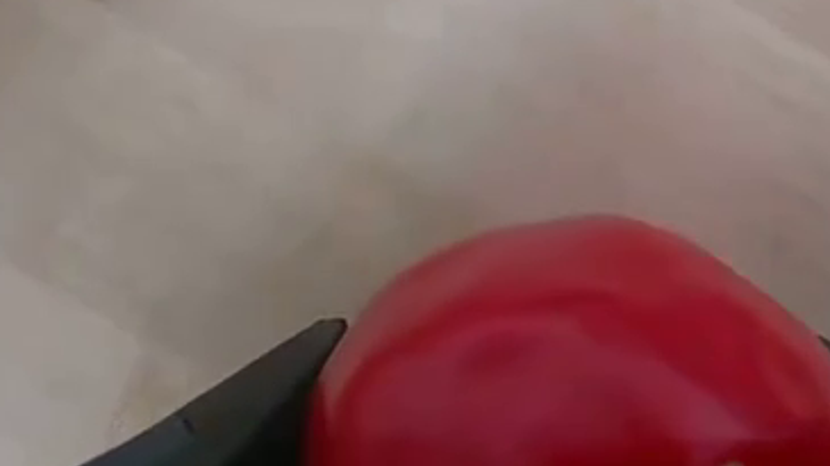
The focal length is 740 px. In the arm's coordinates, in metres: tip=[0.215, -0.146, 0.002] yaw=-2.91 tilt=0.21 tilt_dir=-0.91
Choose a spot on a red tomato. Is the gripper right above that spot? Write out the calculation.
Red tomato: at (594, 423)
Going straight down, the gripper lands at: (587, 356)
Error right in the picture ≈ 0.000 m
Error up in the picture ≈ 0.008 m (measured parallel to the ground, though from here the point appears below the landing spot)
Picture right, in the arm's axes = (cos(yaw), sin(yaw)) = (cos(-2.91), sin(-2.91)) = (-0.973, -0.230)
Picture up, in the arm's axes = (-sin(yaw), cos(yaw)) = (0.230, -0.973)
Move = error right × picture right + error up × picture up = 0.000 × (-0.973, -0.230) + 0.008 × (0.230, -0.973) = (0.002, -0.008) m
New position = tip + move = (0.215, -0.146) + (0.002, -0.008) = (0.217, -0.154) m
Length of the move = √(0.002² + (-0.008)²) = 0.008 m
Lined up (within 0.02 m)? 0.008 < 0.02, so yes
